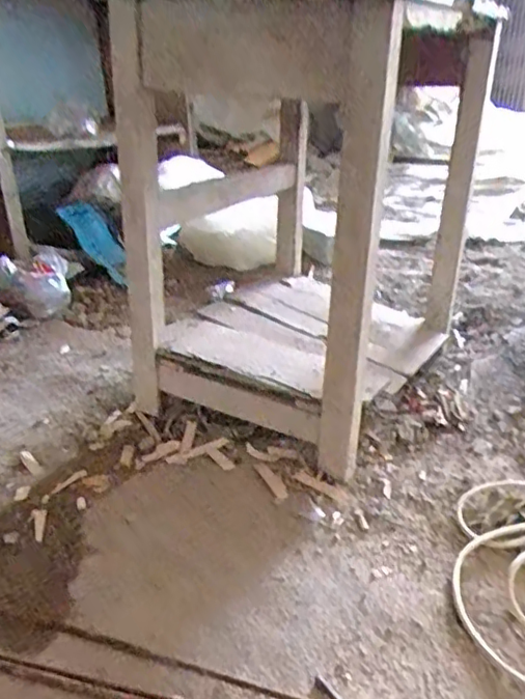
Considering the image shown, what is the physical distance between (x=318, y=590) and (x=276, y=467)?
0.923ft

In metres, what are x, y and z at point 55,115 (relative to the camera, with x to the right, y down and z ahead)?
(-0.552, -0.623, 1.731)

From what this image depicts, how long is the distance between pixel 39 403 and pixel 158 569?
542mm

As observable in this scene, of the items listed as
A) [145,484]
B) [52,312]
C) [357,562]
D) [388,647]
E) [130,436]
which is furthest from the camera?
[52,312]

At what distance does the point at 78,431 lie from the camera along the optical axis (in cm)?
121.7

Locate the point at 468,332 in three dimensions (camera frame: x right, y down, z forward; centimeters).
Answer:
(52.8, -4.3, 160.2)

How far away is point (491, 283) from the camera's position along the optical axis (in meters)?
1.91

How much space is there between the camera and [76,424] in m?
1.24

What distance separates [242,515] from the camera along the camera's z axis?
971 mm

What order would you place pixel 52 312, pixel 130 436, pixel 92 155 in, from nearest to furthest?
pixel 130 436 → pixel 52 312 → pixel 92 155

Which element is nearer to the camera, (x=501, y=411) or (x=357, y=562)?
(x=357, y=562)

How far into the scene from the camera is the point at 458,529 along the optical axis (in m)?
0.94

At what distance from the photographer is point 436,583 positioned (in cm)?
84.3

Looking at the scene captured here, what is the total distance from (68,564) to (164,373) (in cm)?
41.4

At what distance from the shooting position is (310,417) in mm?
1049

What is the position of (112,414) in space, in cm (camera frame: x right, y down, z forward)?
(-29.7, 12.9, 125.5)

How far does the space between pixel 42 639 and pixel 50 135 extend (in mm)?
1443

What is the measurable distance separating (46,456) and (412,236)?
1.65 m

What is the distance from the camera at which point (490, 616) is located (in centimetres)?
79.3

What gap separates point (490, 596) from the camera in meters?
0.82

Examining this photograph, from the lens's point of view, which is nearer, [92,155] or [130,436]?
[130,436]

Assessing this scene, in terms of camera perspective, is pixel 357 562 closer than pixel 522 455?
Yes

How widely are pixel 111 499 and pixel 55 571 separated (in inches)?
6.33
